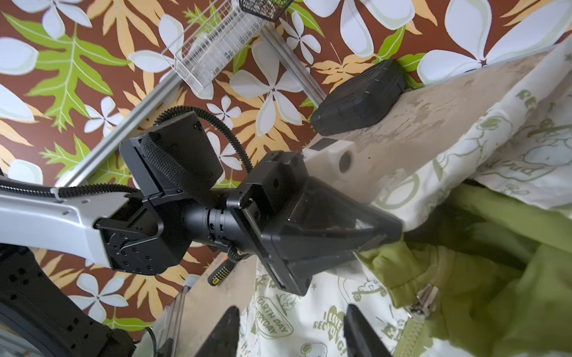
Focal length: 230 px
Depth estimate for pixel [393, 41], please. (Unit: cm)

about 47.1 cm

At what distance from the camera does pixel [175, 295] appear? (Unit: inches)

about 28.3 in

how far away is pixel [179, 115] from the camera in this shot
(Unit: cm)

about 20.6 cm

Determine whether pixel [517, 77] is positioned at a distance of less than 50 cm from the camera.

yes

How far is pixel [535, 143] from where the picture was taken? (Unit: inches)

about 6.9 in

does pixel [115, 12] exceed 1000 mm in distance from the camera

no

